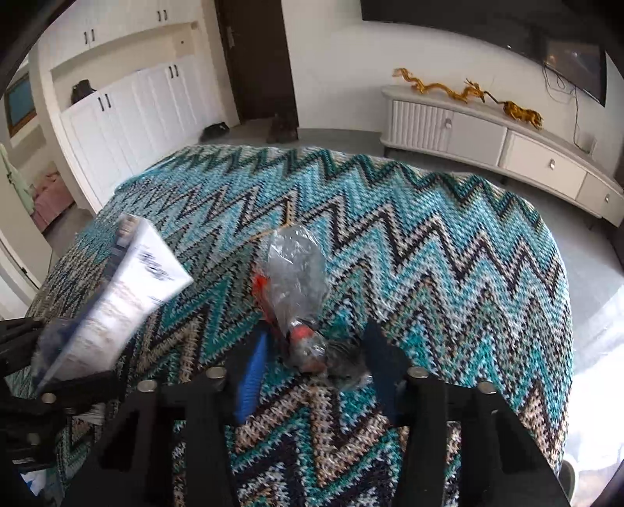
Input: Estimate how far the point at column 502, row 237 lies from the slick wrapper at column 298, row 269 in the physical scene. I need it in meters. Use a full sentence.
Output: The segment joining the slick wrapper at column 298, row 269 and the point at column 502, row 237 has a length of 0.17 m.
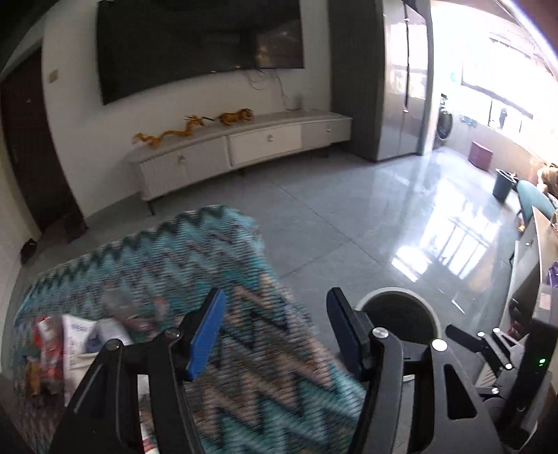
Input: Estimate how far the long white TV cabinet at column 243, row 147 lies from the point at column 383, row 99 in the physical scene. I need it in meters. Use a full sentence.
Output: The segment joining the point at column 383, row 99 and the long white TV cabinet at column 243, row 147 has a length of 1.20 m.
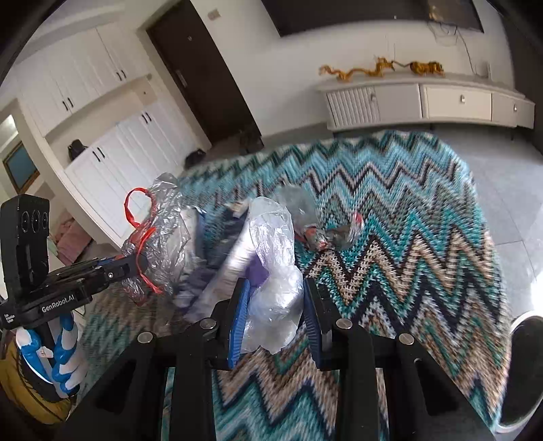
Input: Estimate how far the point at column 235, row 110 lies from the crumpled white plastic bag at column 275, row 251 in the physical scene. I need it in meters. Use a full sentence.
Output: The segment joining the crumpled white plastic bag at column 275, row 251 and the point at column 235, row 110 has a length of 2.43 m.
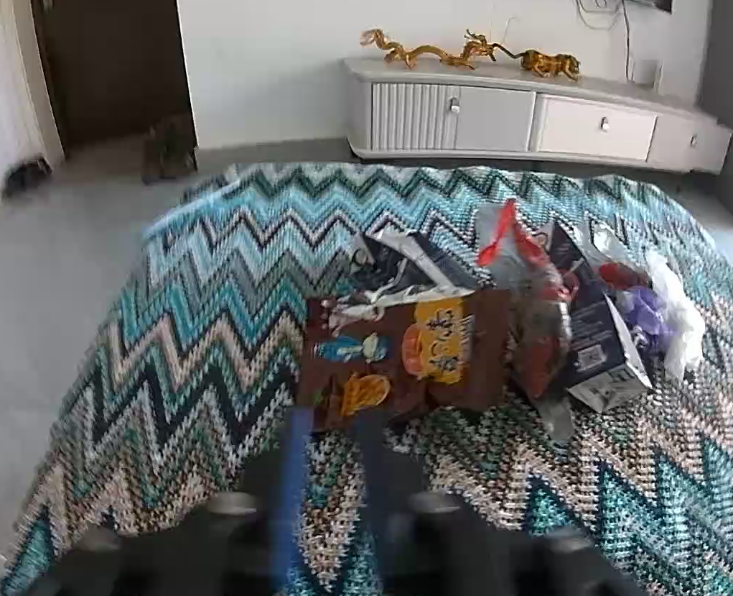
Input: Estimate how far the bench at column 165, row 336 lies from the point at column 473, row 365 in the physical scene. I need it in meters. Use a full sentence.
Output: The segment joining the point at column 473, row 365 and the bench at column 165, row 336 has a length of 0.19 m.
